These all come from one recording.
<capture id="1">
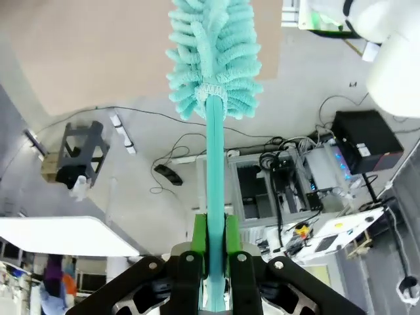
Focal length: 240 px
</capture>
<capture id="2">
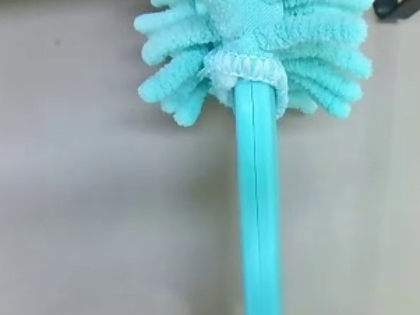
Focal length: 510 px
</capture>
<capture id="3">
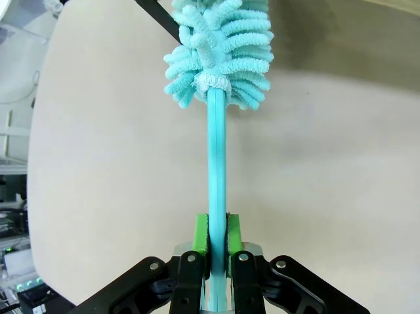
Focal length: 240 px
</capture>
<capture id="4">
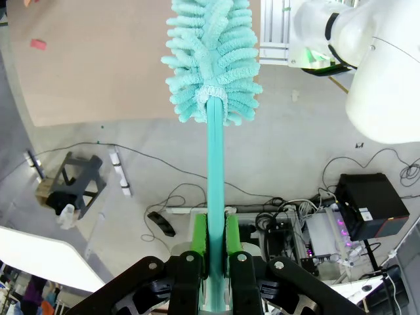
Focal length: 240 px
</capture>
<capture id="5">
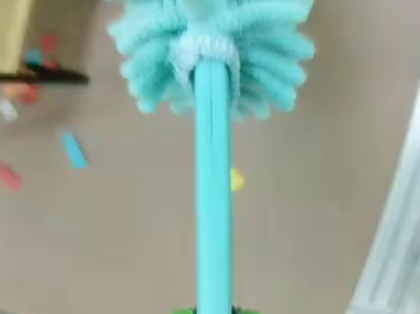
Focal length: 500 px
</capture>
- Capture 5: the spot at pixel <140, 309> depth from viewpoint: 65 cm
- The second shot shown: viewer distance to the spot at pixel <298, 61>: 14 cm
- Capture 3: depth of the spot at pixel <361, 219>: 20 cm
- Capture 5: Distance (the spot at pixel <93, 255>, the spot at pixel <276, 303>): 25 cm
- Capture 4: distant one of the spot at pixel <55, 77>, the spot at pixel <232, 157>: the spot at pixel <232, 157>
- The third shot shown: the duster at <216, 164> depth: 12 cm
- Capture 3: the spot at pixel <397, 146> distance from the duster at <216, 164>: 20 cm
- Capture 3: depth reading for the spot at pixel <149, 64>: 28 cm
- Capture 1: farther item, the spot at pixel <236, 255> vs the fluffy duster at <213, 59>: the fluffy duster at <213, 59>
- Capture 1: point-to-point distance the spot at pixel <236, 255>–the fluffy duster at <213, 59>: 11 cm
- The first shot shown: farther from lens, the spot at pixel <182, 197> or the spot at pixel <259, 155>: the spot at pixel <182, 197>
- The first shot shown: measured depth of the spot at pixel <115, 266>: 412 cm
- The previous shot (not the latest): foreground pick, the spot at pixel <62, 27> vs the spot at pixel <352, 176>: the spot at pixel <62, 27>
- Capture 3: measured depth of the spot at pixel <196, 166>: 26 cm
